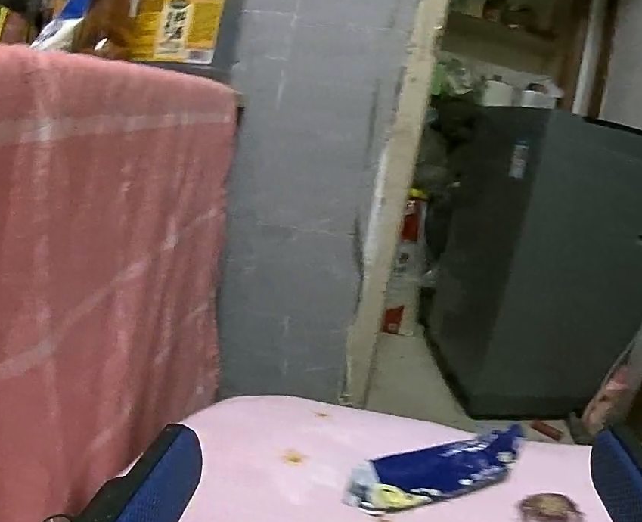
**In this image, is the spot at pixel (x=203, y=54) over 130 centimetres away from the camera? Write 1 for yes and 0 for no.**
0

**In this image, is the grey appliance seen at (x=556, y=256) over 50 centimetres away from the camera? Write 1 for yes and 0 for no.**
1

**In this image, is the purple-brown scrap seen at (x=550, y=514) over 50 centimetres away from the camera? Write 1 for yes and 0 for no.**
0

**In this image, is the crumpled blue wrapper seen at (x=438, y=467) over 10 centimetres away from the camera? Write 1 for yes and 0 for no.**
1

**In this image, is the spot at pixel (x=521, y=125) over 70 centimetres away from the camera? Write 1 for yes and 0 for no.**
1

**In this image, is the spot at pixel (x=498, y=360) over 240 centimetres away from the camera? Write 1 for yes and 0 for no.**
0

